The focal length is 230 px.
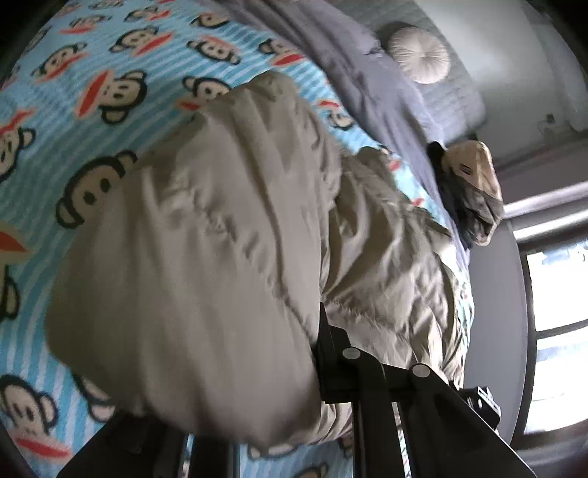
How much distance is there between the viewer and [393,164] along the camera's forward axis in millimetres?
421

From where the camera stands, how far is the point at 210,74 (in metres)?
0.196

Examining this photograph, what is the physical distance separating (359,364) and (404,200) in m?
0.251

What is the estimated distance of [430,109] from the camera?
1106mm

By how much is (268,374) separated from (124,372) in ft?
0.166

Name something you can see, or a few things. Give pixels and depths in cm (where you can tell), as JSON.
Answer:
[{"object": "padded jacket", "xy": [228, 228], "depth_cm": 8.6}, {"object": "round cushion", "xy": [419, 55]}, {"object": "monkey-print blanket", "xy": [110, 85]}, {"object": "headboard", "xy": [456, 99], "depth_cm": 97.5}, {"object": "duvet", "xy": [353, 74], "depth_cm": 45.7}]

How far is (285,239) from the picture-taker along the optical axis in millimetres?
102

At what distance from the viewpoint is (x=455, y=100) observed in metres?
0.981

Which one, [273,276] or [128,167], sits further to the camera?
[128,167]

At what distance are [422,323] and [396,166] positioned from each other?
364 mm

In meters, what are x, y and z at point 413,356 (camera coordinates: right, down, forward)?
(0.101, 0.091, 0.160)

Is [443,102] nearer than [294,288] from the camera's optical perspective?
No

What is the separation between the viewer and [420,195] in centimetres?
47.5

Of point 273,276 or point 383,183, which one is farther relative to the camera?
point 383,183

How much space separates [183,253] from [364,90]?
61.5 cm

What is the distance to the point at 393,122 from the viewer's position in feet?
1.697

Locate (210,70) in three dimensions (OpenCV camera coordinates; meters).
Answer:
(-0.105, -0.220, 0.196)

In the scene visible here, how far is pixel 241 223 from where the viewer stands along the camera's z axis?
0.296ft
